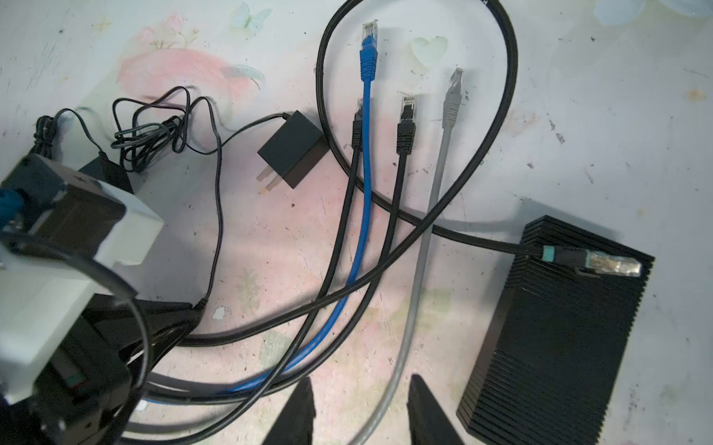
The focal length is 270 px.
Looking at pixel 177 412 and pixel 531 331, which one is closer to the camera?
pixel 531 331

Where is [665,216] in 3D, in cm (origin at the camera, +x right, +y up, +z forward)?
(22.4, 0.4, 19.3)

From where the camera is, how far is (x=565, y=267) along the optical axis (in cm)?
16.7

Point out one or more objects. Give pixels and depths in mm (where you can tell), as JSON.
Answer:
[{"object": "black two-pronged power adapter", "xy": [293, 150], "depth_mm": 223}, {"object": "teal collar", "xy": [549, 254], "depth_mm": 163}, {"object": "switch", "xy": [557, 338], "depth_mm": 160}, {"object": "grey cable", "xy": [422, 252]}]

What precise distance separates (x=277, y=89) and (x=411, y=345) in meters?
0.254

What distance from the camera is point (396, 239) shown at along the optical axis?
0.217 metres

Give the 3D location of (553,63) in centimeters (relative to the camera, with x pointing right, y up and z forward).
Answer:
(16.9, 12.7, 23.6)

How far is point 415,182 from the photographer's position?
228 mm

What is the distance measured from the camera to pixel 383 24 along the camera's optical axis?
0.898 feet

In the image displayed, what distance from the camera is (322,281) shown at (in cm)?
21.9

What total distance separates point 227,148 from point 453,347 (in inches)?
10.23

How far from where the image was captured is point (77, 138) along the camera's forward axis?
0.980 feet

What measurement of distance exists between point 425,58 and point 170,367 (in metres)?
0.342

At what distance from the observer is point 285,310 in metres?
0.217

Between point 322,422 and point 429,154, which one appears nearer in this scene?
point 322,422

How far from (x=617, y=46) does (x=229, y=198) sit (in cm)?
35.8

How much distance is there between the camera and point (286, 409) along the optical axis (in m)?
0.075

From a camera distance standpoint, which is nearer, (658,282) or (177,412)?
(658,282)
